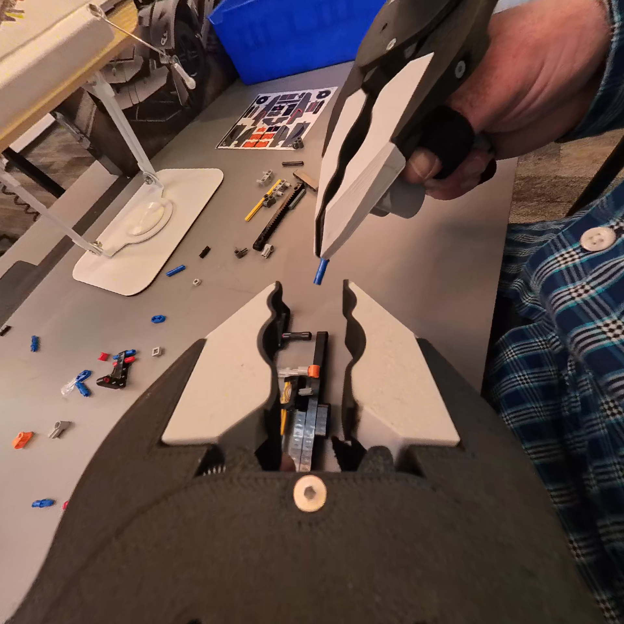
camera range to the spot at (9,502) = 9 in
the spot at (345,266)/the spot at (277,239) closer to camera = the spot at (345,266)
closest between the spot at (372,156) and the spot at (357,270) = the spot at (372,156)
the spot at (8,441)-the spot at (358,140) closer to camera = the spot at (358,140)
